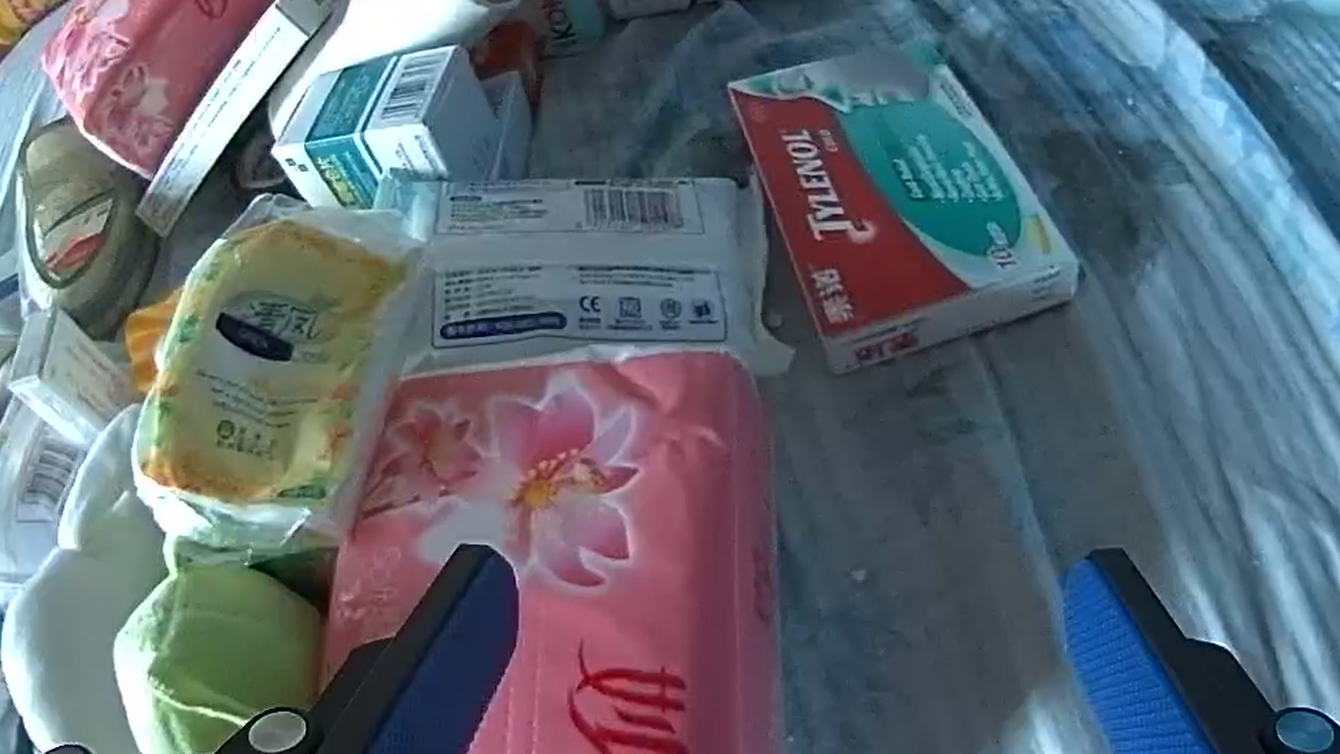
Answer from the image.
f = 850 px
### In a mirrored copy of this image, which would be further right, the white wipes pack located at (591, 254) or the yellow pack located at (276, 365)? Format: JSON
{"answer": "the yellow pack"}

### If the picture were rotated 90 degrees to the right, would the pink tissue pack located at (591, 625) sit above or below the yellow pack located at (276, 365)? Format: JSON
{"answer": "below"}

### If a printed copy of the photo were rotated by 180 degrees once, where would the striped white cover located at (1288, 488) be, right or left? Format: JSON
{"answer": "left"}

